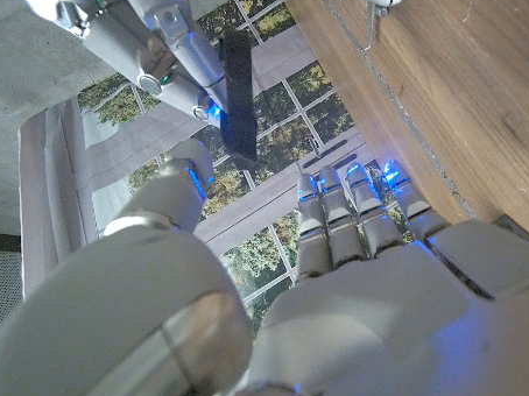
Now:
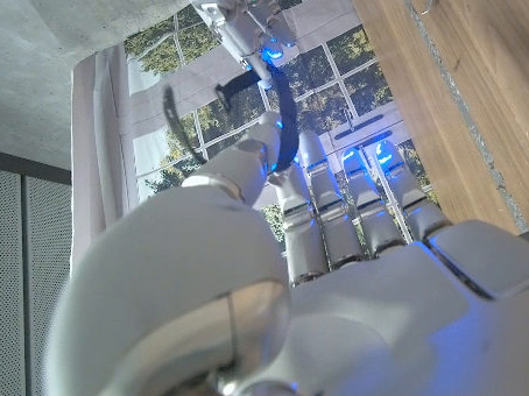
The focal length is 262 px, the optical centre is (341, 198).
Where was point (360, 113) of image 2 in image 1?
[325, 141]
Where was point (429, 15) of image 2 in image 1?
[372, 50]
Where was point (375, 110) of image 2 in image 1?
[339, 136]
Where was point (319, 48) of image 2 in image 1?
[280, 84]
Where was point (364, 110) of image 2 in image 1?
[328, 137]
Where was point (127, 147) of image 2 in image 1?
[85, 202]
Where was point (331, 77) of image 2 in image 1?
[293, 110]
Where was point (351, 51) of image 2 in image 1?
[310, 85]
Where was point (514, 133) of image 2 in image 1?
[456, 144]
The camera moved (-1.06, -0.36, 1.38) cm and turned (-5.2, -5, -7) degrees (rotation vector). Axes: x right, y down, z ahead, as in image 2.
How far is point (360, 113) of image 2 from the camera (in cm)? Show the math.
Match in image 1: (325, 141)
Lens distortion: small, but non-square pixels can throw off triangulation
Depth ~ 62.9 cm
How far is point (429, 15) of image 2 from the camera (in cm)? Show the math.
Match in image 1: (372, 50)
Lens distortion: small, but non-square pixels can throw off triangulation
Depth ~ 31.9 cm
